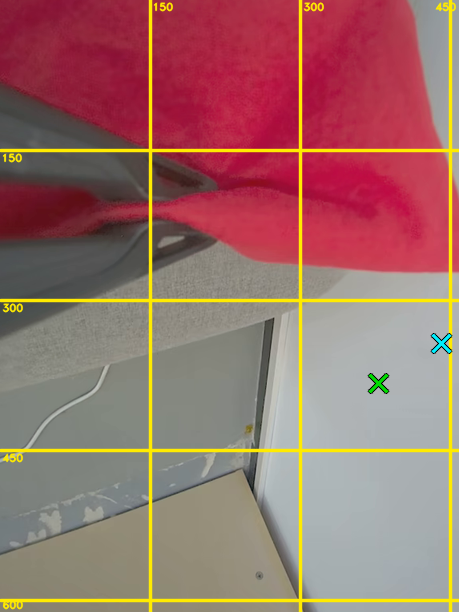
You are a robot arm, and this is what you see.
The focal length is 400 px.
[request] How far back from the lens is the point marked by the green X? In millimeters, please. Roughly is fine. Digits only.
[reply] 459
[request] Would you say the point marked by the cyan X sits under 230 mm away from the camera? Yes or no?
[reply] No.
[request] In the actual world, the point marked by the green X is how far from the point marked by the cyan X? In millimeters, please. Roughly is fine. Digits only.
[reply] 110
